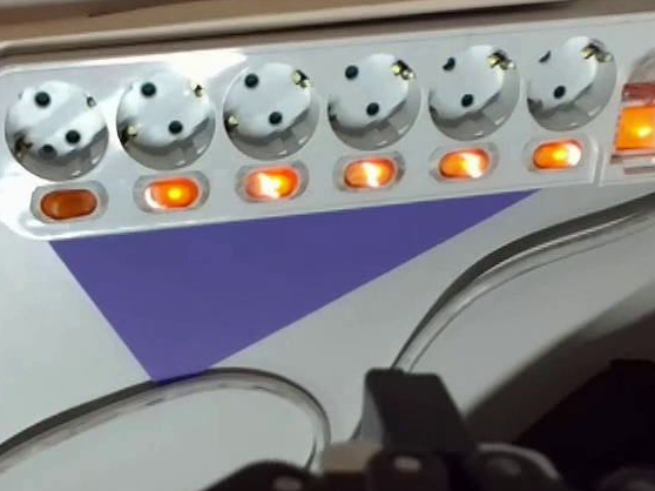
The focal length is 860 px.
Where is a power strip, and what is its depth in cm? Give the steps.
Position in the image: (188, 133)
Edges: (353, 28), (369, 206)
Size in the image = √((369 - 353)² + (206 - 28)²) = 179 px
Physical size ≈ 7.5 cm
Distance = focal length · physical size / size in the image = 860 · 7.5 / 179 = 36.0 cm
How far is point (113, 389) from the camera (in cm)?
44.5
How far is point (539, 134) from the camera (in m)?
0.366
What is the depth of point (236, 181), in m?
0.356
